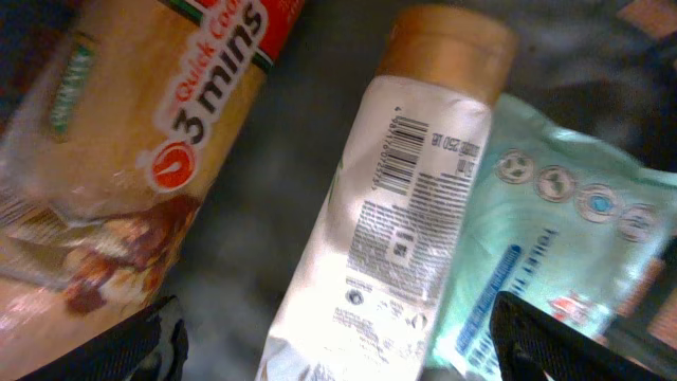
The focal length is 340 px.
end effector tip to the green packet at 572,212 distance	0.09 m
